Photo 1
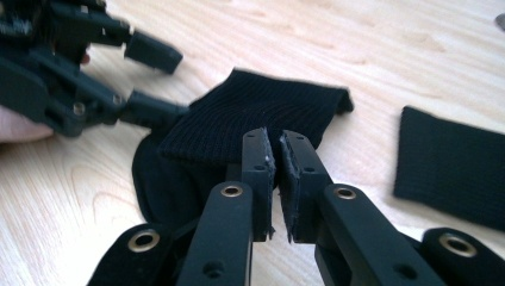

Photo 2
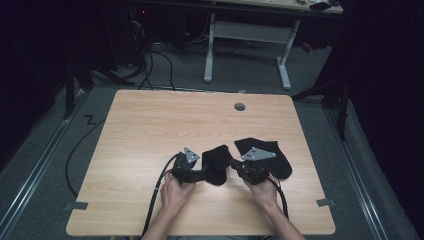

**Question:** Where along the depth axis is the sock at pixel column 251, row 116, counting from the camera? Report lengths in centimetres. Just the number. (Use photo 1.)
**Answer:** 16.5

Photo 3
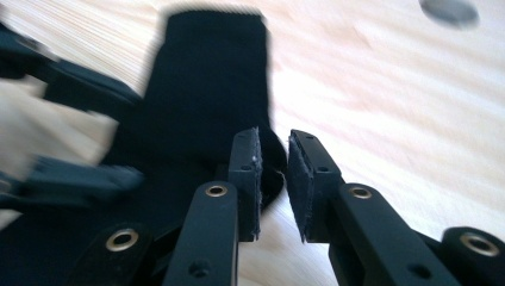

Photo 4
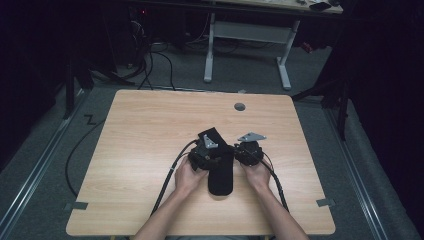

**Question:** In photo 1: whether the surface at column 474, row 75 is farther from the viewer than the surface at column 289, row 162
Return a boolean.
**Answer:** True

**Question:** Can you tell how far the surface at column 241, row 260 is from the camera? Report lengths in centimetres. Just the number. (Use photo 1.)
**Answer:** 5.0

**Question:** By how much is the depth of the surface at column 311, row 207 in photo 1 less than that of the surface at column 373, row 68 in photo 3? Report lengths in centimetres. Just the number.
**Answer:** 11.0

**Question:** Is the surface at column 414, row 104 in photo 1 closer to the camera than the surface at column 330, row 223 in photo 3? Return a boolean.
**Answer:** False

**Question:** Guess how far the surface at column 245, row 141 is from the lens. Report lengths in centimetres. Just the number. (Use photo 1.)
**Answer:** 9.9

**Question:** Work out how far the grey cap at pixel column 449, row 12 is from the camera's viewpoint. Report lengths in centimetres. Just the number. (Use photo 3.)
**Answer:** 23.4

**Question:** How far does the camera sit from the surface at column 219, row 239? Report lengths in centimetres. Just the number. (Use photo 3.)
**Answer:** 5.3

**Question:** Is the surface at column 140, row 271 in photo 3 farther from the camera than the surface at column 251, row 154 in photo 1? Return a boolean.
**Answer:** False

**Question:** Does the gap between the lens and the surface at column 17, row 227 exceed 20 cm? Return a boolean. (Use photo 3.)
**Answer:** False

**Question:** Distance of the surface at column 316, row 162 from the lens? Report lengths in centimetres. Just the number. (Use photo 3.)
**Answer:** 7.6

